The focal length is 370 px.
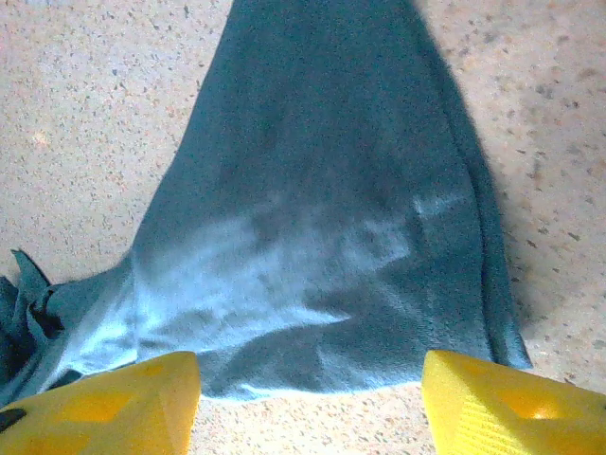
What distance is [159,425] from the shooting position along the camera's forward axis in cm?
7.1

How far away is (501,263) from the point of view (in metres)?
0.127

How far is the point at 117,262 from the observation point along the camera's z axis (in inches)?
10.96

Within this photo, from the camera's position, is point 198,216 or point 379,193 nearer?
point 379,193

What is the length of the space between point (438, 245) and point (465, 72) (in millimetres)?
60

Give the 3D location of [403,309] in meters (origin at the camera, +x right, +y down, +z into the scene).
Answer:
(0.039, 0.031, 0.147)

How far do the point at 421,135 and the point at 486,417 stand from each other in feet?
0.315

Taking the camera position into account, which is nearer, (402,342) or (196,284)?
(402,342)

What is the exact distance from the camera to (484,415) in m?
0.063

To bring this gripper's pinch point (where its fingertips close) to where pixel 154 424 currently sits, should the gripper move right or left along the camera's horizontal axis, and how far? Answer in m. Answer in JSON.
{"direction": "left", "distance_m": 0.030}

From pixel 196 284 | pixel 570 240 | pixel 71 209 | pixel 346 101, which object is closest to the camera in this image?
pixel 570 240

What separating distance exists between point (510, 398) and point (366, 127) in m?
0.103

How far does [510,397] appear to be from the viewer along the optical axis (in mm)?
70

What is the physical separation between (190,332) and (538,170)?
190mm

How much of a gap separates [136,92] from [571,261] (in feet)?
0.750

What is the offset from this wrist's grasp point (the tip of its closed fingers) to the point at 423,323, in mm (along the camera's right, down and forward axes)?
(45, 1, 49)

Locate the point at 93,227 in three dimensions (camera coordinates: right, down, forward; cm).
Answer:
(-16.4, -0.3, 28.6)

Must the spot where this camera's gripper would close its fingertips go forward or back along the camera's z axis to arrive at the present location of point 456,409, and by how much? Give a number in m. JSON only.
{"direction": "back", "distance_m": 0.019}

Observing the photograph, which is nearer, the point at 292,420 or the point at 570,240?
the point at 570,240

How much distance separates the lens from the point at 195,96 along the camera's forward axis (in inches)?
7.56

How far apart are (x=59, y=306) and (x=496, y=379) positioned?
355mm

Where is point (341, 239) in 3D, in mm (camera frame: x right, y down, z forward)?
(15, 3, 153)

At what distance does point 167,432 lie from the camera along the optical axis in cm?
7.5

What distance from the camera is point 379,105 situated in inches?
5.41

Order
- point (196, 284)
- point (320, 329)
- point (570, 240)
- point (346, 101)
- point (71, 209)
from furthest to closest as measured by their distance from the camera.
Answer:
point (71, 209)
point (196, 284)
point (320, 329)
point (346, 101)
point (570, 240)

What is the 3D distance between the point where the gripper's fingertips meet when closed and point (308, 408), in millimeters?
130

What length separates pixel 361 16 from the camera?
5.25 inches
